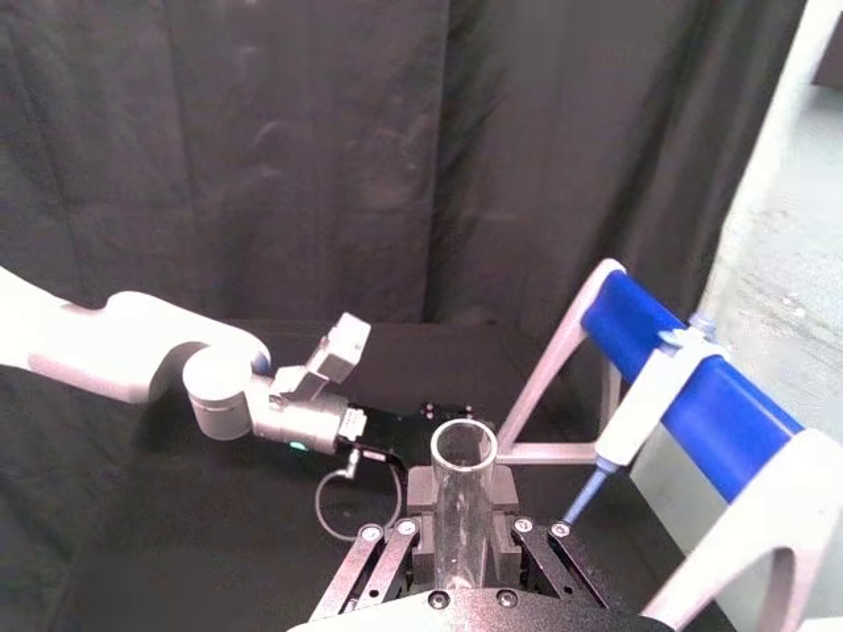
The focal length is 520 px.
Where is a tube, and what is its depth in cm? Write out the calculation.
Position in the image: (464, 558)
Edge pixels: (436, 503), (491, 503)
Apparent span = 491 - 436 = 55 px
Physical span ≈ 1.8 cm
Depth = focal length × physical span / apparent span = 520 × 1.8 / 55 = 17.0 cm
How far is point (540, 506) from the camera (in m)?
0.602
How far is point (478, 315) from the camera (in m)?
0.976
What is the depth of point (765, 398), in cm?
35.2
